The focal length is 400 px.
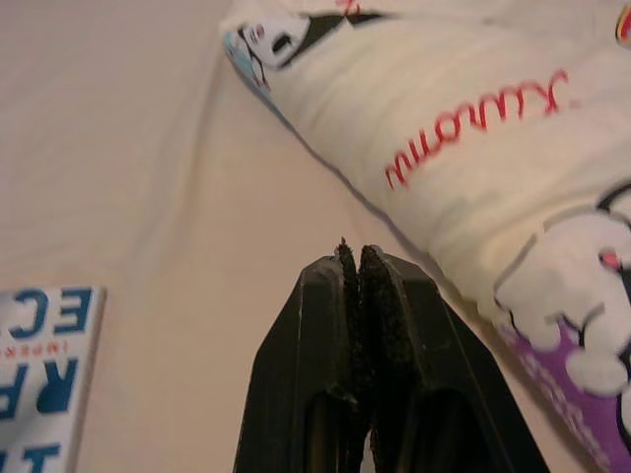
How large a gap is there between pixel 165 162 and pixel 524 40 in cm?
35.4

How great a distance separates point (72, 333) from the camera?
1.086 ft

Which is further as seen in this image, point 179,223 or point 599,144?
point 179,223

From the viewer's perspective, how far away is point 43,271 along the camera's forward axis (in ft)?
1.232

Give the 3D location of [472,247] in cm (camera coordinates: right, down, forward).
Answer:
(9.9, 0.9, 25.2)

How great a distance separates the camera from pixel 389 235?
35.0cm

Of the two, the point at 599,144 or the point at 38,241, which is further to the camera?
the point at 38,241

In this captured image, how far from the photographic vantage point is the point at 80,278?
367 millimetres

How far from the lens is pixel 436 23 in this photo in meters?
0.322

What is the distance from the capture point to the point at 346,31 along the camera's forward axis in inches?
13.23

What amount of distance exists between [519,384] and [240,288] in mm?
224

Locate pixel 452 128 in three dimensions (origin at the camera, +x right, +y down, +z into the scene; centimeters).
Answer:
(9.3, -7.1, 27.1)

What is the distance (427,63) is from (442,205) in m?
0.113

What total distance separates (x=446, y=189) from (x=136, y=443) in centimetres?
28.4

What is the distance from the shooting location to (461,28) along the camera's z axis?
0.315 metres

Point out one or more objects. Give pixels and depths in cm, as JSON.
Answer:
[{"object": "duvet", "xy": [473, 118], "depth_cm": 26.7}]

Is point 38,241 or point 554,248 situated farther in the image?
point 38,241

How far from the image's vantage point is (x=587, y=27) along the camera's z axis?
0.398 meters
